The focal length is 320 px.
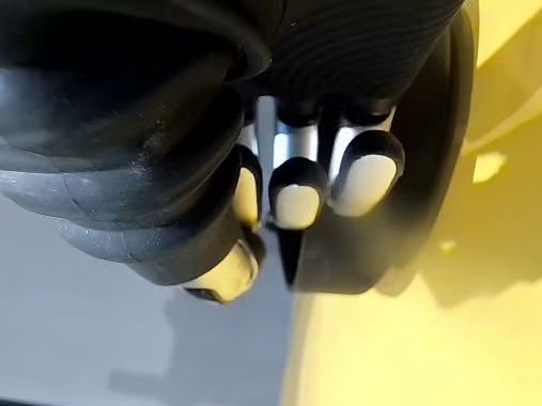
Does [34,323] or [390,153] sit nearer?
[390,153]

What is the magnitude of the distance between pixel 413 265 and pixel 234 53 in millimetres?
94

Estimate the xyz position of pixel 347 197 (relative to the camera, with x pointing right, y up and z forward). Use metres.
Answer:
(0.027, 0.002, 0.118)

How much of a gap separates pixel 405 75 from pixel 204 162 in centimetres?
5.8

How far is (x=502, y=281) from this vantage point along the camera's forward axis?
113mm

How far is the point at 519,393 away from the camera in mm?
99

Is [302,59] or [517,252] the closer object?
[302,59]

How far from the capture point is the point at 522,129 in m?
0.121

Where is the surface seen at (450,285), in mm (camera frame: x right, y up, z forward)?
(53, -25, 98)

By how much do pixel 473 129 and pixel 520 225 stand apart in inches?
2.00

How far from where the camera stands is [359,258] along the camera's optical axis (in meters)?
0.120

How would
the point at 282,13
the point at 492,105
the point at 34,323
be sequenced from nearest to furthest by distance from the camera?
1. the point at 282,13
2. the point at 492,105
3. the point at 34,323

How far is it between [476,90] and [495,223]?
0.057 metres

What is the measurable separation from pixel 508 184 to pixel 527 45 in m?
0.050

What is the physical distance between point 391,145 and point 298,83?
0.037 m

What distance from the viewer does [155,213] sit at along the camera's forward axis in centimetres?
6.5

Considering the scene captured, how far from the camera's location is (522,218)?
11.1cm

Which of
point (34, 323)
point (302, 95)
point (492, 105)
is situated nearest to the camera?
point (302, 95)

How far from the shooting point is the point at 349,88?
9.1cm

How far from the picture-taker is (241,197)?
0.099m

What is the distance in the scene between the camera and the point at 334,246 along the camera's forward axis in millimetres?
118

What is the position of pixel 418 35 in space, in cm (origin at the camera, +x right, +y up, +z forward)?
(3.1, 3.6, 7.5)
